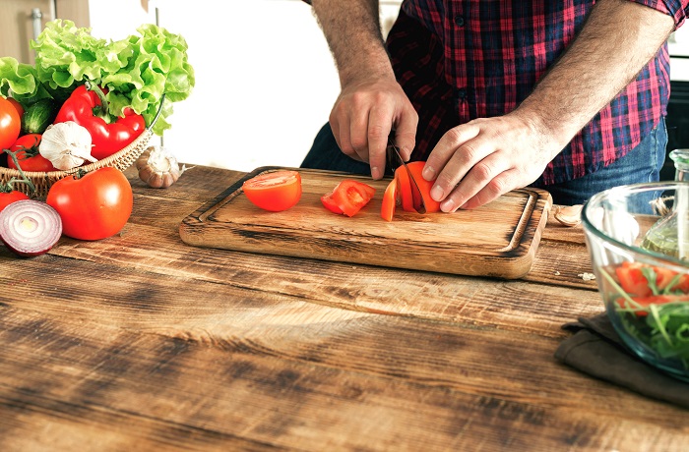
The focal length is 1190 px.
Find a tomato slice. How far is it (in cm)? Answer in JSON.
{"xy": [274, 190], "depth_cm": 139.0}
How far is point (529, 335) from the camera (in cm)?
115.1
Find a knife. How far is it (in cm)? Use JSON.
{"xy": [411, 181], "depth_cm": 140.9}
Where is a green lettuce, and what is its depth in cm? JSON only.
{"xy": [106, 70], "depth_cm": 146.0}
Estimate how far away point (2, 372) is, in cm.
109.2
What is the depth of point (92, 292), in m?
1.24
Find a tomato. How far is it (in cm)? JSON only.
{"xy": [93, 203], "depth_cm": 133.8}
